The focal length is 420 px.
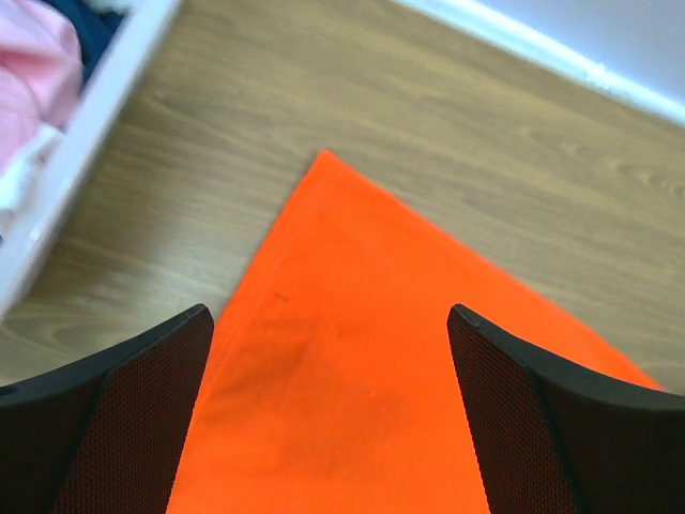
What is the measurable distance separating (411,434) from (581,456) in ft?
0.830

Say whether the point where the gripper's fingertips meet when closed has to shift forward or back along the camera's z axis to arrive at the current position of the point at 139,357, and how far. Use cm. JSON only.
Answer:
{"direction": "back", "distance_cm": 5.1}

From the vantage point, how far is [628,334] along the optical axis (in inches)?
13.99

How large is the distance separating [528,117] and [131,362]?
35.9 cm

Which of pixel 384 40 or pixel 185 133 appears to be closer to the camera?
pixel 185 133

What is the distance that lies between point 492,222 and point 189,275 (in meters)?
0.233

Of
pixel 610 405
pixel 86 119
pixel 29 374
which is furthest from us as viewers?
pixel 29 374

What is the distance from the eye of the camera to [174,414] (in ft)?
0.385

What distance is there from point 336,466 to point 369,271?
0.137 meters

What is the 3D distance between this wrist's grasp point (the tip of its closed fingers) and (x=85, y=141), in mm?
127

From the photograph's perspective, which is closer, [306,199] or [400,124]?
[306,199]

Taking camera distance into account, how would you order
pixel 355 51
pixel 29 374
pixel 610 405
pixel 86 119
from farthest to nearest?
pixel 355 51 → pixel 29 374 → pixel 86 119 → pixel 610 405

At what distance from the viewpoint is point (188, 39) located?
29.4 centimetres

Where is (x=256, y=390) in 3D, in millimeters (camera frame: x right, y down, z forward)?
(-60, 86, 280)

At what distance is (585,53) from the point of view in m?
0.371

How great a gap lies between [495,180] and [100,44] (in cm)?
28.2

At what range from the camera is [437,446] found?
30.5 centimetres

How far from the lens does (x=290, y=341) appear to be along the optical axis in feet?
0.949

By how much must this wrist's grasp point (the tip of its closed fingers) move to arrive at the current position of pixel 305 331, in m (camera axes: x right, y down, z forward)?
(-0.021, 0.029, 0.143)

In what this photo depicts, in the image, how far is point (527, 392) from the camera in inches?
3.38

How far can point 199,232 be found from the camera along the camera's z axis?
28.3 cm

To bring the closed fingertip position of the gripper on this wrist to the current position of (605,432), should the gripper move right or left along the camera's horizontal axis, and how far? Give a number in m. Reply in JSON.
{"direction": "right", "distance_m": 0.044}

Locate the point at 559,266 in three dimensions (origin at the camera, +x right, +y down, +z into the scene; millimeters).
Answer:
(177, 3, 346)

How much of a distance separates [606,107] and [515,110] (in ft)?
0.312

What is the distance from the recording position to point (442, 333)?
0.314 meters

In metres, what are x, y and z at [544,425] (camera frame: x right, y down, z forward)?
(0.037, 0.031, 0.078)

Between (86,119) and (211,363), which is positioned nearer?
(86,119)
